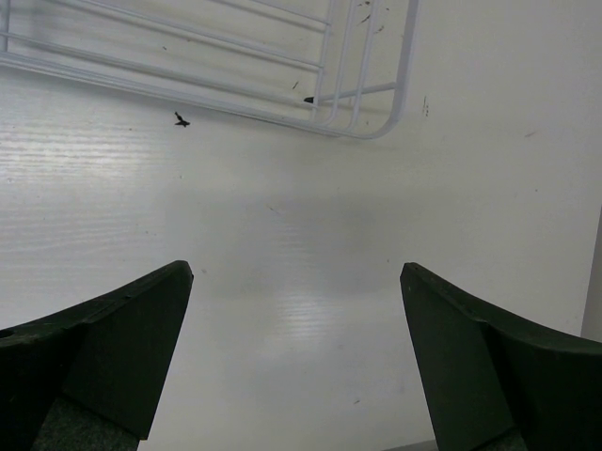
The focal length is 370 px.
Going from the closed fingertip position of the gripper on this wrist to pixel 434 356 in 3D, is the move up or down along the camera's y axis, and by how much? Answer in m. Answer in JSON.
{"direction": "down", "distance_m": 0.021}

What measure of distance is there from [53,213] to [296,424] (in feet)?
0.87

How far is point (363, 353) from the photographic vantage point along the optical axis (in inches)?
13.40

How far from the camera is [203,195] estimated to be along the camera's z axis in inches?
10.90

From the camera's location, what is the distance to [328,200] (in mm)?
306

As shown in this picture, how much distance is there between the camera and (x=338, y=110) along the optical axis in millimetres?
296

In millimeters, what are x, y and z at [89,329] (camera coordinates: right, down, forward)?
(-52, 25, 86)

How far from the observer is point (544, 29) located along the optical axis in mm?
339

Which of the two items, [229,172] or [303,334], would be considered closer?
[229,172]

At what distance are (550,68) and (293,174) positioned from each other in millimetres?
272

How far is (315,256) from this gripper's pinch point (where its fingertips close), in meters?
0.16

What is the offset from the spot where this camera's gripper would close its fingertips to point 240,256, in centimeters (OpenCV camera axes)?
(-4.9, 0.7, 14.3)

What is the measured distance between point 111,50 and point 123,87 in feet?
0.08

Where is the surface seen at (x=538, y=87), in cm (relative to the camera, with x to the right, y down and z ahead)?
(21.8, -12.9, 34.8)

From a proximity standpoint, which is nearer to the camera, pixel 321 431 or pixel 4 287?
pixel 4 287

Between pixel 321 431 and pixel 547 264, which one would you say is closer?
pixel 321 431

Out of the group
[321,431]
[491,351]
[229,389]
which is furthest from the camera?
[321,431]

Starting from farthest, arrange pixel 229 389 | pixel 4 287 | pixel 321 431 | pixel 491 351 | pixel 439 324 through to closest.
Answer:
pixel 321 431
pixel 229 389
pixel 4 287
pixel 439 324
pixel 491 351

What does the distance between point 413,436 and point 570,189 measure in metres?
0.30

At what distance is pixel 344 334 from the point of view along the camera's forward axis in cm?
33.1

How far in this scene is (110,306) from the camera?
0.10 metres

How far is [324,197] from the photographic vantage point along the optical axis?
30.4cm

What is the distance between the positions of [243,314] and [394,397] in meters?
0.18

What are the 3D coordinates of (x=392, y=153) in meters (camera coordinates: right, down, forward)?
(0.071, -0.059, 0.315)

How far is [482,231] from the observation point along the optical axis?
35.6 cm

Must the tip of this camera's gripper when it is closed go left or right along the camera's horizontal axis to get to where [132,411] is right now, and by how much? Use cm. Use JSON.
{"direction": "left", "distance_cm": 4.5}

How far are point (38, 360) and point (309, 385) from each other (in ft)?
0.95
